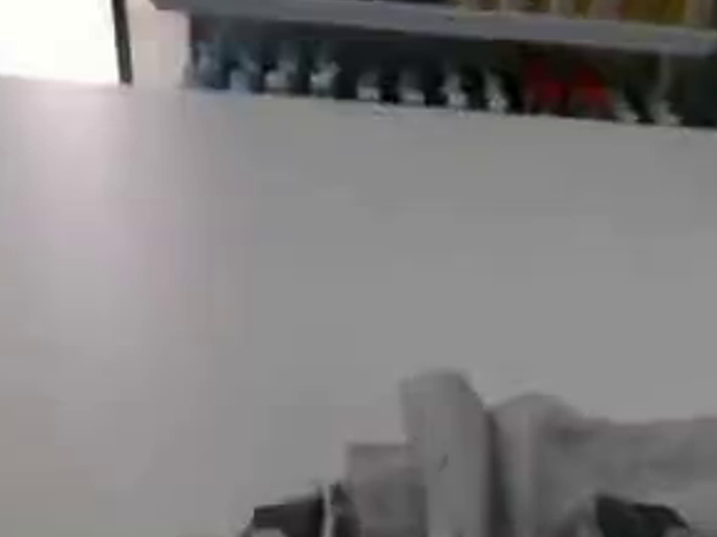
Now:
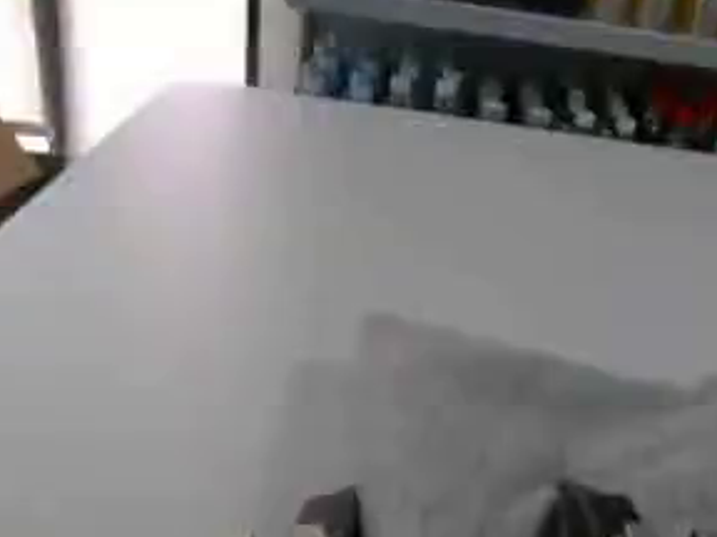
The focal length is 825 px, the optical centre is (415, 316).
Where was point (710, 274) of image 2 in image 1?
[419, 211]
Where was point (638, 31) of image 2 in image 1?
[499, 13]
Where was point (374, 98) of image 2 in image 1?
[253, 90]
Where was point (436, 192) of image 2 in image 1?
[187, 158]
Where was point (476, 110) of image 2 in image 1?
[354, 97]
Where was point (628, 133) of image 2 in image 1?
[501, 107]
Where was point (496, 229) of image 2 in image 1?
[230, 185]
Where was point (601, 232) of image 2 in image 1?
[331, 182]
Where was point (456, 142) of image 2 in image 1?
[227, 116]
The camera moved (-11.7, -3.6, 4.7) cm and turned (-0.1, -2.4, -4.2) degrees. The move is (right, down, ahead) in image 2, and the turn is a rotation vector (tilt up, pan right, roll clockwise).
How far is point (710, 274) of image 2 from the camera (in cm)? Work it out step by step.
Same point in image 1: (419, 211)
Lens distortion: small
Corrected for the turn = (419, 211) rotated by (0.1, 2.4, 4.2) degrees = (461, 211)
Disparity in x = 461 - 710 = -249 px
Pixels from centre = 461 - 415 = 46 px
Depth = (focal length × move right - pixels from centre × move ahead) / disparity = (825 × (-11.7) - 46 × 4.7) / (-249) = (-9652.5 - 216.2) / (-249) = -9868.7 / (-249) = 39.6 cm
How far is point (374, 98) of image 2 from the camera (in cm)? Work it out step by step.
Same point in image 1: (253, 90)
Lens distortion: small
Corrected for the turn = (253, 90) rotated by (0.1, 2.4, 4.2) degrees = (305, 80)
Disparity in x = 305 - 374 = -69 px
Pixels from centre = 305 - 415 = -110 px
Depth = (focal length × move right - pixels from centre × move ahead) / disparity = (825 × (-11.7) - (-110) × 4.7) / (-69) = (-9652.5 - (-517)) / (-69) = -9135.5 / (-69) = 132.4 cm
